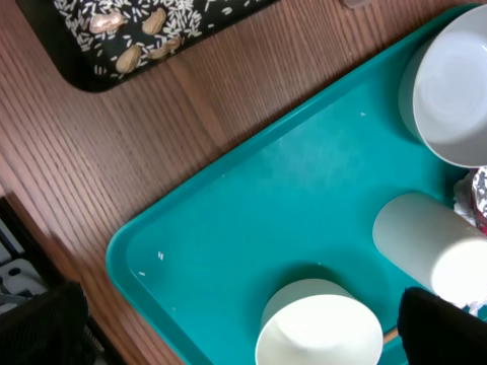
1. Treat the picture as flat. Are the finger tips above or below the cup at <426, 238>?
Below
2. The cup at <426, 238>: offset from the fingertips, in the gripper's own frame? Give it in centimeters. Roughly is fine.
Right by 14 cm, then down by 8 cm, then forward by 14 cm
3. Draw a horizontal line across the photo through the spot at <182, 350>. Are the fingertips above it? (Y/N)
Y
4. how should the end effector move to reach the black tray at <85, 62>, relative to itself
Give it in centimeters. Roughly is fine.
Left by 13 cm, then up by 4 cm, then forward by 21 cm
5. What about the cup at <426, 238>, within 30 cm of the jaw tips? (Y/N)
Y
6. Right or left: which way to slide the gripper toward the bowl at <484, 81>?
Right
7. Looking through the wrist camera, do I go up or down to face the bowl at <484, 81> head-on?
Up
